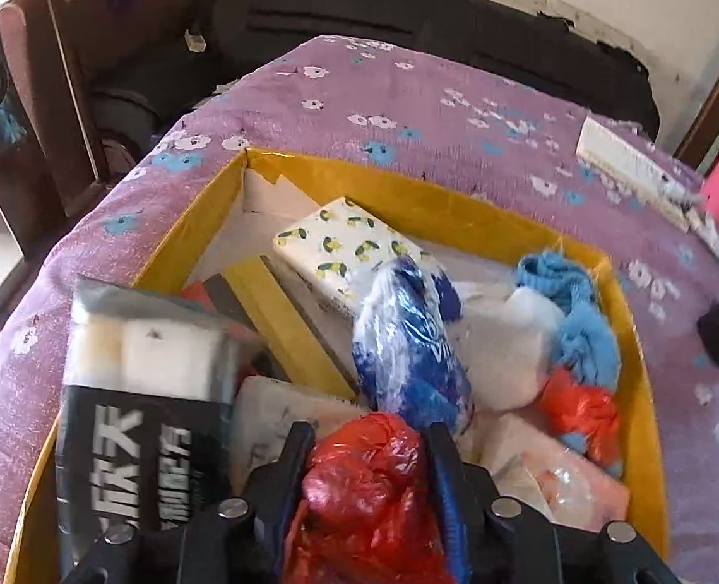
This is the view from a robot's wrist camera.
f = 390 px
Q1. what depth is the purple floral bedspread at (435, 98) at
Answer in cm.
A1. The camera is 43.0 cm from the purple floral bedspread at (435, 98).

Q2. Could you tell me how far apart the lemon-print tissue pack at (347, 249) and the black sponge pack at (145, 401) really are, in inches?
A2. Somewhere around 4.6 in.

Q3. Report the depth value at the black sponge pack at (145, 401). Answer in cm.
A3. About 9.6 cm from the camera.

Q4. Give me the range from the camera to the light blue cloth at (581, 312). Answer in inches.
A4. About 6.6 in.

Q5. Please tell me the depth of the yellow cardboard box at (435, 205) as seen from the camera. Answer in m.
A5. It's 0.214 m away.

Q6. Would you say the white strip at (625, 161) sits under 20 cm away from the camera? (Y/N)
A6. N

